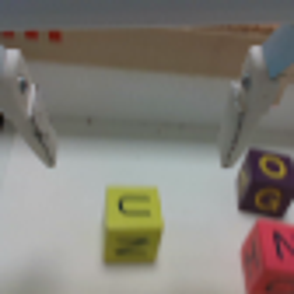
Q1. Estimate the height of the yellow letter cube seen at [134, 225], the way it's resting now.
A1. 3.7 cm

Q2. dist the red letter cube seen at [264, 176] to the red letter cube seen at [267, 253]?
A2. 6.8 cm

